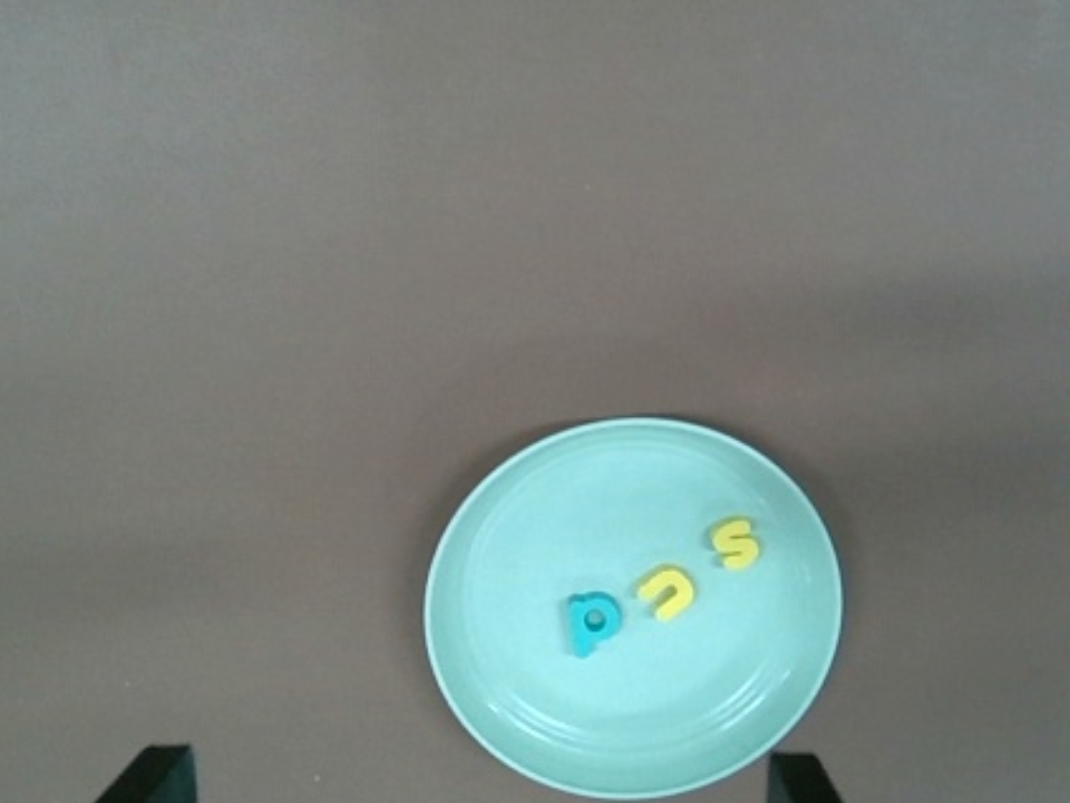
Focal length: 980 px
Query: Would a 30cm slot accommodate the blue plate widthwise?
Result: Yes
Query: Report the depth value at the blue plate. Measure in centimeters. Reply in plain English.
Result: Its depth is about 49.5cm.
